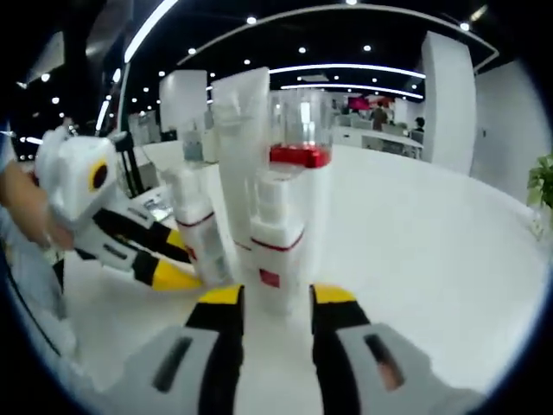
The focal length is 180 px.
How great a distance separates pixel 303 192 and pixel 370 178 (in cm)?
40.7

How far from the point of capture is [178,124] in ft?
10.636

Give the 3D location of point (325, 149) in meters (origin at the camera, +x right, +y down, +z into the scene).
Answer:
(0.031, -0.036, 0.109)

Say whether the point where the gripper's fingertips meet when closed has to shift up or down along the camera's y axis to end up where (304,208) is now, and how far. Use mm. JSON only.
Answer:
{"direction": "up", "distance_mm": 53}

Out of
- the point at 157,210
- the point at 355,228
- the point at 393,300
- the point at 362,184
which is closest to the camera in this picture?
the point at 393,300

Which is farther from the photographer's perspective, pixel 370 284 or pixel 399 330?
pixel 370 284

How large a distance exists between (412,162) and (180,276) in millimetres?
916

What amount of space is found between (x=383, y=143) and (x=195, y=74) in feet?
13.785

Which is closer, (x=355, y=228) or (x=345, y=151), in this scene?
(x=355, y=228)

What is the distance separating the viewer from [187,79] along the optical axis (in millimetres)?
3009

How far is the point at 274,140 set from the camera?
0.113 meters

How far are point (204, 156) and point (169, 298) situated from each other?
3593mm

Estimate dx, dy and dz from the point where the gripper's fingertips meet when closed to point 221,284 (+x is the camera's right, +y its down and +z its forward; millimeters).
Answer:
(-68, 25, 37)

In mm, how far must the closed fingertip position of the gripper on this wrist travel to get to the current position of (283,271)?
26

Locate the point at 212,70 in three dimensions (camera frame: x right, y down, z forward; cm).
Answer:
(-171.5, -358.7, 359.2)

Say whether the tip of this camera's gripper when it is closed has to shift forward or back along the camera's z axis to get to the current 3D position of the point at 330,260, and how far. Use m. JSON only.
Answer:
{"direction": "forward", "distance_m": 0.067}

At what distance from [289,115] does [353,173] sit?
1.395 feet

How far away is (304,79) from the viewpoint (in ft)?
14.790

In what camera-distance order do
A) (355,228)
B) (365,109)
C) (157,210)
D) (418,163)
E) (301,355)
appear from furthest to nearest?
(365,109)
(418,163)
(157,210)
(355,228)
(301,355)

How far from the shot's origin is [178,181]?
109 mm

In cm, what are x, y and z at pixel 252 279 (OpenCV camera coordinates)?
(-2.6, 7.7, 17.5)

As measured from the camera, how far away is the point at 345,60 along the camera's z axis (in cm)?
306.3

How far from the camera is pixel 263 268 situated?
111 millimetres

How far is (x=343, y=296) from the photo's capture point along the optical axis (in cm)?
8.7

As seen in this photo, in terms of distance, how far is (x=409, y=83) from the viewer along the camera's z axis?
3.171 m

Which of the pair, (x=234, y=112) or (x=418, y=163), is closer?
(x=234, y=112)

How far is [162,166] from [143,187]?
1231mm
